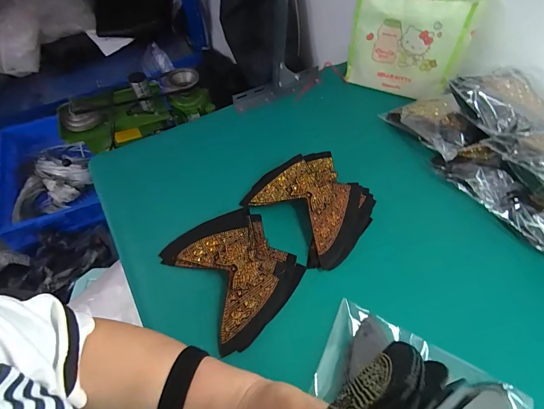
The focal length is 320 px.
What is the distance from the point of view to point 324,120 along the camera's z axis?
0.865m

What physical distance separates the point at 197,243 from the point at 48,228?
106.4cm

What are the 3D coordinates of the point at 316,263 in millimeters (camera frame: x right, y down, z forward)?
(79, 106, 580)

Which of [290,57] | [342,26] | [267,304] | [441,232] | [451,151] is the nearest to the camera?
[267,304]

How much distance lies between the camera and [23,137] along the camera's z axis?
1.550 meters

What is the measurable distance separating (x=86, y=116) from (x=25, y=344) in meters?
1.054

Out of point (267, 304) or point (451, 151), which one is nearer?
point (267, 304)

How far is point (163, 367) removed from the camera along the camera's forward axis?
29.9cm

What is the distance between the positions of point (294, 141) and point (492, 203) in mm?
474

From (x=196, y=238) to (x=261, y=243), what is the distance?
122mm

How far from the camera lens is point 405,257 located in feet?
2.557

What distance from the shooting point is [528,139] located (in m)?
0.563

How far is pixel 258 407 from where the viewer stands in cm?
25.6

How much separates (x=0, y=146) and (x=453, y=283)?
6.321 feet

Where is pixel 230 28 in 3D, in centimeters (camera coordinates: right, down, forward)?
(-17.6, -73.8, 136.3)

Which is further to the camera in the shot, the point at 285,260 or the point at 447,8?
the point at 447,8

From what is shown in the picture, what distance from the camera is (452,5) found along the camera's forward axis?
656mm

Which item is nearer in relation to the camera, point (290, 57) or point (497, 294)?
point (497, 294)

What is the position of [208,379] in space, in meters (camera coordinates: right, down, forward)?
(-0.056, 0.153, 0.284)

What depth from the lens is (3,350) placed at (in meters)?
0.196

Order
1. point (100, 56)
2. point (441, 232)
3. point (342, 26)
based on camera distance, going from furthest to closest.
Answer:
1. point (100, 56)
2. point (342, 26)
3. point (441, 232)

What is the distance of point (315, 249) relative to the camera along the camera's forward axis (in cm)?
58.6

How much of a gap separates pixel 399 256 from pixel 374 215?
11.8 cm
